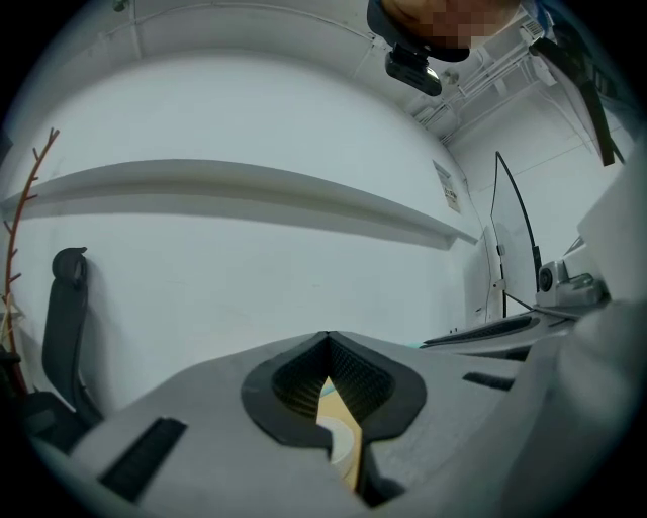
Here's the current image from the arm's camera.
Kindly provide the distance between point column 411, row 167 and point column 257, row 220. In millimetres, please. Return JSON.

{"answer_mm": 1133}

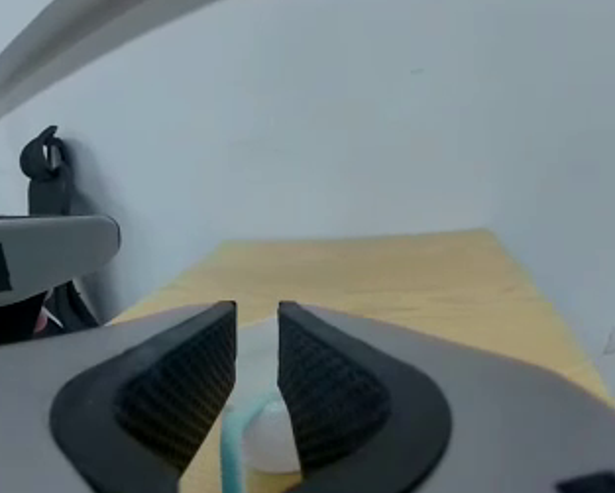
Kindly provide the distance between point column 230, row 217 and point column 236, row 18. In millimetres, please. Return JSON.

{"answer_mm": 490}

